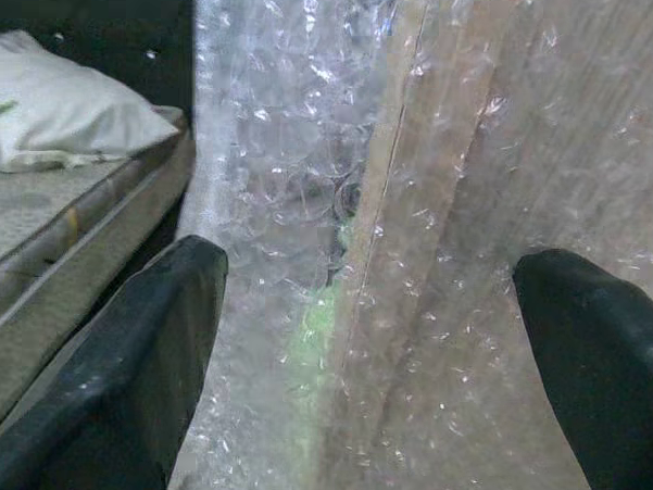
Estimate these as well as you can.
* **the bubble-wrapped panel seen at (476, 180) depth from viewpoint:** 9.4 centimeters
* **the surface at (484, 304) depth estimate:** 10.8 centimeters
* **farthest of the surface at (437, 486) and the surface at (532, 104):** The surface at (437, 486)
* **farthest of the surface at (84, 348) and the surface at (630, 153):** The surface at (630, 153)
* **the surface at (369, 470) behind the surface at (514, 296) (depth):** 3.5 centimeters
